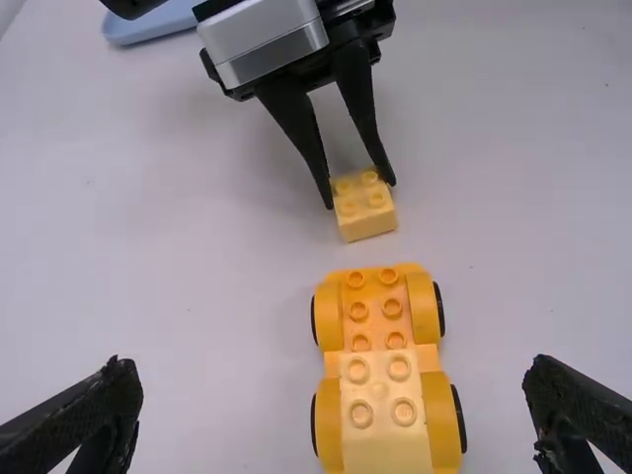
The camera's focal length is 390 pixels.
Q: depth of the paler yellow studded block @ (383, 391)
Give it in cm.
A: 14.5 centimetres or so.
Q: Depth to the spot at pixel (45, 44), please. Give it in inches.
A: About 17.9 inches from the camera.
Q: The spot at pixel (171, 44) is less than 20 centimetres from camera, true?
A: No
